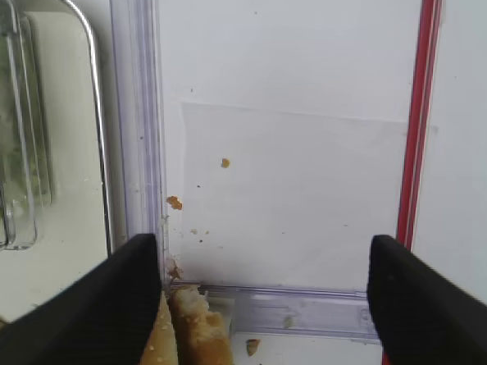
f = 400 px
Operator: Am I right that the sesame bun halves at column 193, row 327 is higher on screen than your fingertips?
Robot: No.
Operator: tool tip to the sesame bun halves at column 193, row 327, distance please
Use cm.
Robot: Roughly 11.5 centimetres.
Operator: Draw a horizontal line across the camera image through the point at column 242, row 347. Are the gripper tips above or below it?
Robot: Above.
